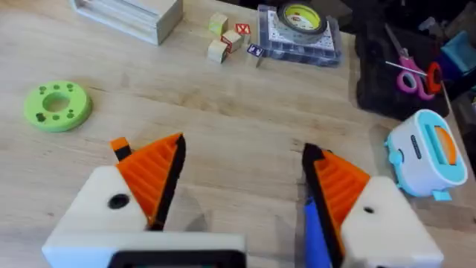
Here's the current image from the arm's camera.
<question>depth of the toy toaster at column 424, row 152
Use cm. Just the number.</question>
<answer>43.0</answer>
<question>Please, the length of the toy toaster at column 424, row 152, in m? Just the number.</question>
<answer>0.140</answer>
